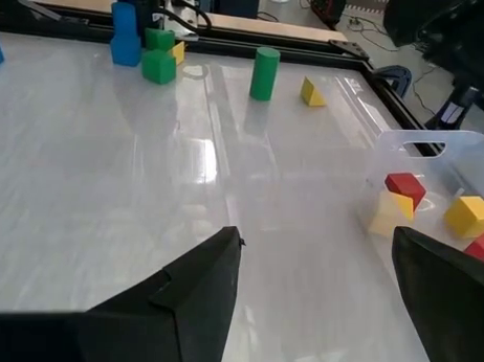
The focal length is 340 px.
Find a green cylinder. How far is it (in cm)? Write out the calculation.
Position in the image: (267, 55)
Edges: (260, 99), (269, 48)
Size in the image = sqrt((269 - 260)^2 + (99 - 48)^2) = 52 px
True size ≈ 6.5 cm
Depth = focal length * true size / size in the image = 340 * 6.5 / 52 = 42.5 cm
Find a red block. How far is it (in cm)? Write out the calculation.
Position in the image: (402, 183)
Edges: (388, 173), (421, 198)
Size in the image = sqrt((421 - 388)^2 + (198 - 173)^2) = 41 px
True size ≈ 4.0 cm
Depth = focal length * true size / size in the image = 340 * 4.0 / 41 = 33.2 cm
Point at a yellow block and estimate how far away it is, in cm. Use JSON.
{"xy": [470, 216], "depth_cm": 33.1}
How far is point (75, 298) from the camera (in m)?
0.23
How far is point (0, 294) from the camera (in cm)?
22.0
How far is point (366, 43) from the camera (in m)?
3.29
